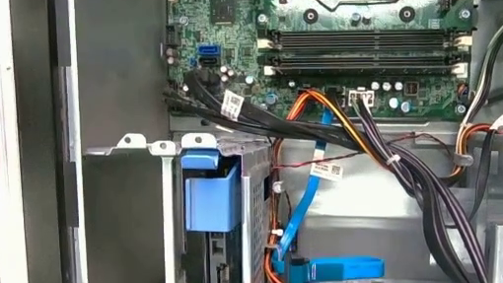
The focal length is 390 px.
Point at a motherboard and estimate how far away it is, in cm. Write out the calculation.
Pixel: (347, 10)
Edge pixels: (168, 21), (472, 21)
Span in pixels = 472 - 168 = 304 px
Actual span ≈ 24.5 cm
Distance from the camera = focal length · actual span / span in pixels = 390 · 24.5 / 304 = 31.4 cm
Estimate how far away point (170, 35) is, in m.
0.320
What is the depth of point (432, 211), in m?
0.230
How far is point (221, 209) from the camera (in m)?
0.191
